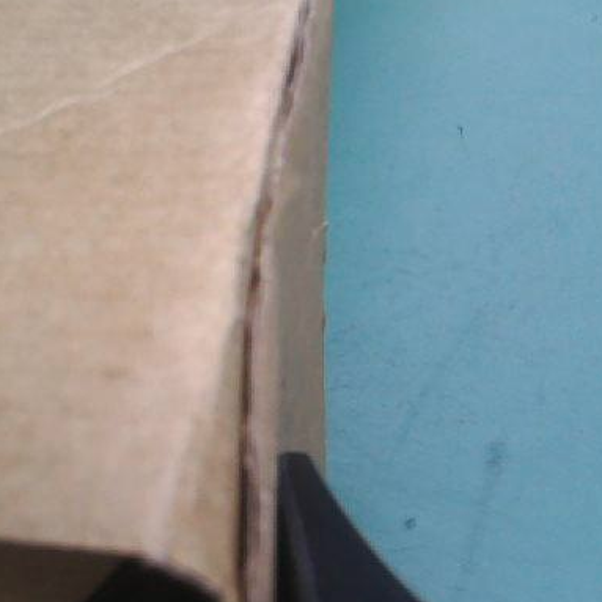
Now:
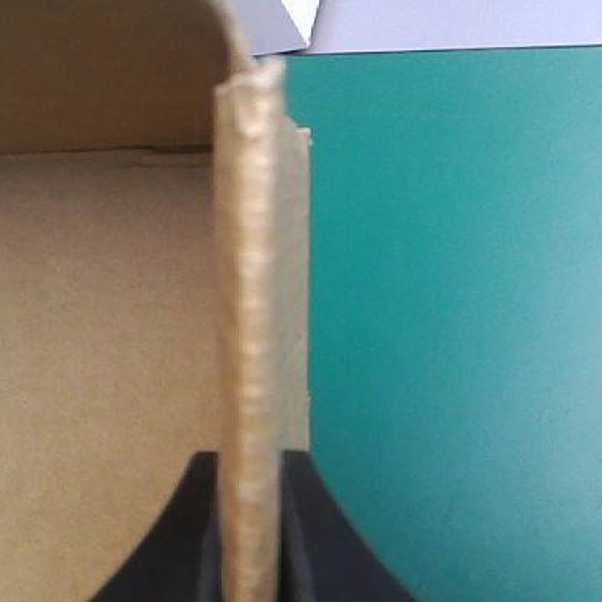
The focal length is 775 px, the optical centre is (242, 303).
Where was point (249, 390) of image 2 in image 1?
moved
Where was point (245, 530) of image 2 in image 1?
moved
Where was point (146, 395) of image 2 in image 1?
out of view
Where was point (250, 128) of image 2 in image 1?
moved
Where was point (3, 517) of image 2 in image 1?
out of view
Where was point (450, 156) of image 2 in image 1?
out of view
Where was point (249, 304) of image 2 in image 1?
moved
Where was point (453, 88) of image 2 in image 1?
out of view
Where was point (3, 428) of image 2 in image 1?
out of view
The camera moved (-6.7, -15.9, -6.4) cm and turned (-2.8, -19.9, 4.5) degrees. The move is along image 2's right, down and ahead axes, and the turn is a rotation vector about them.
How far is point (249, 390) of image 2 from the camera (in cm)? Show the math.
In image 1: it moved, so can't triangulate
Depth by eye ≈ 8.8 cm
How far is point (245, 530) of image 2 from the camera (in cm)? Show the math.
In image 1: it moved, so can't triangulate
Depth by eye ≈ 9.0 cm
